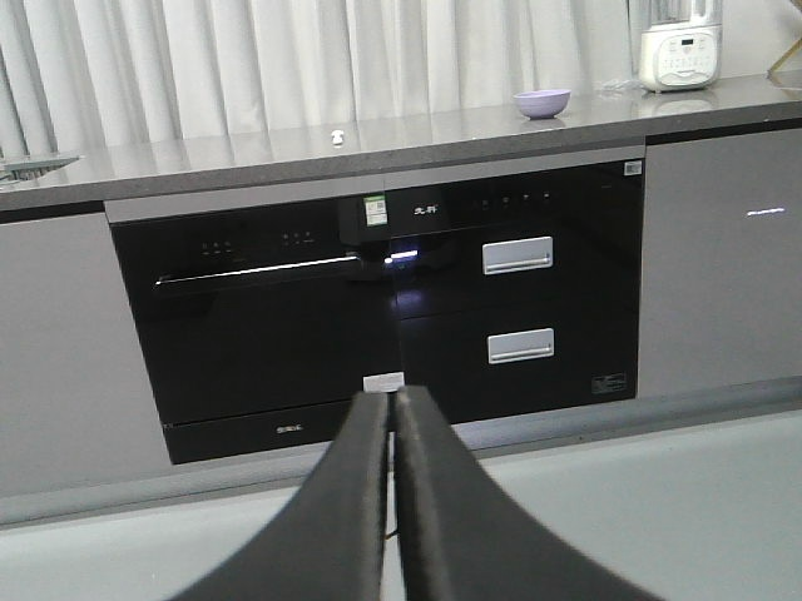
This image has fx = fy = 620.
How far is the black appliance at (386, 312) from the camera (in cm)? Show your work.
True size ≈ 116.5 cm
Edges: (141, 343), (639, 281)
Size in the image = √((639 − 141)² + (343 − 281)²) = 502 px
Depth = focal length × true size / size in the image = 620 × 116.5 / 502 = 143.9 cm
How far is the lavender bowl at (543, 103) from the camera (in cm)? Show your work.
True size ≈ 11.1 cm
Edges: (517, 107), (566, 101)
Size in the image = √((566 − 517)² + (107 − 101)²) = 49 px
Depth = focal length × true size / size in the image = 620 × 11.1 / 49 = 140.4 cm
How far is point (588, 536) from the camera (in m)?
1.32
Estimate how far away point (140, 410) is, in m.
1.46
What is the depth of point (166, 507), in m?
1.55
